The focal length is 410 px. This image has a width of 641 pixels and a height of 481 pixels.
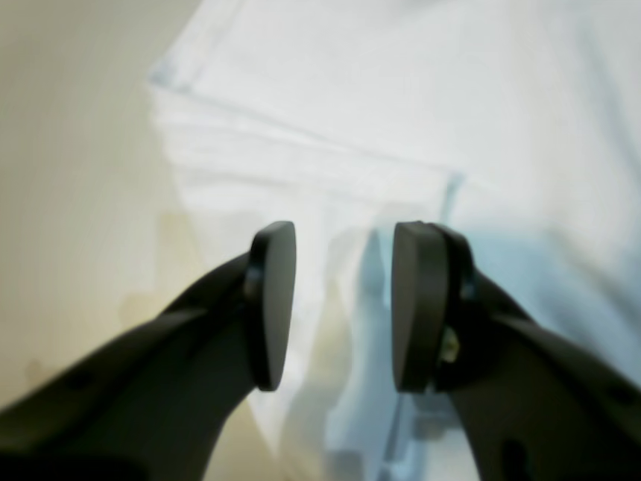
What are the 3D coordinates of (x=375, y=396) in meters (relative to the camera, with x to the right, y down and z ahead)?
(0.022, 0.062, 0.158)

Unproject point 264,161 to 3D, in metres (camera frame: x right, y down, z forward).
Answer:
(-0.023, -0.033, 0.173)

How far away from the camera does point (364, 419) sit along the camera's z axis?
15.9cm

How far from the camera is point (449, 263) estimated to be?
8.6 centimetres

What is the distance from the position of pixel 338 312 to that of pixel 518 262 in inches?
2.87

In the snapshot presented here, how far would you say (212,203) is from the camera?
0.18m

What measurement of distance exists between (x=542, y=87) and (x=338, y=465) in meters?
0.17

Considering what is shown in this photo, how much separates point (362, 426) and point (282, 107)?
0.441 feet

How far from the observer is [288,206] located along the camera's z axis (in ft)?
0.56

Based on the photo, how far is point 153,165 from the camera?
0.18 meters

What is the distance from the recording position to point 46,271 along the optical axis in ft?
0.63

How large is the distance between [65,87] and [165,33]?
0.171ft

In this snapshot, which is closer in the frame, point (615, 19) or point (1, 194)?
point (615, 19)

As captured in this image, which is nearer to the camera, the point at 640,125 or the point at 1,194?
the point at 640,125

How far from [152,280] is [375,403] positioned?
0.11m

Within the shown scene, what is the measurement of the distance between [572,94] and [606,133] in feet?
0.06

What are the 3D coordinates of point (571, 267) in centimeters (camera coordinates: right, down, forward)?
(9.5, 1.0, 14.4)

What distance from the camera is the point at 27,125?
0.648ft

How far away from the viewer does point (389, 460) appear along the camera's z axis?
6.12 inches

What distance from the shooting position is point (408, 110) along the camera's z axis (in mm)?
161
